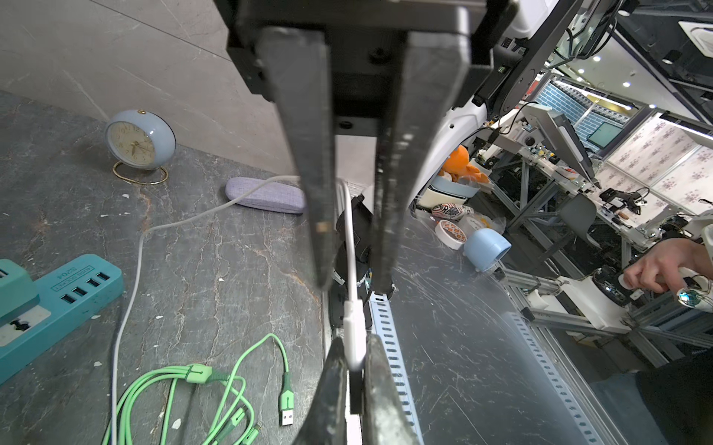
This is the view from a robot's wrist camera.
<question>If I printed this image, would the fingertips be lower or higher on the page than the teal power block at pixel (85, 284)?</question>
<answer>lower</answer>
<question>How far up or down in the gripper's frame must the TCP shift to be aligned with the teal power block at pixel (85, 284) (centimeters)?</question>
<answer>down by 9.5</answer>
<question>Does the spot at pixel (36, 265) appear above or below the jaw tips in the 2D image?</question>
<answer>above</answer>
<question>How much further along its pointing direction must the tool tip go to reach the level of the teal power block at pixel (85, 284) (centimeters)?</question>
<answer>14.0</answer>
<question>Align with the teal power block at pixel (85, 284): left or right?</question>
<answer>left</answer>
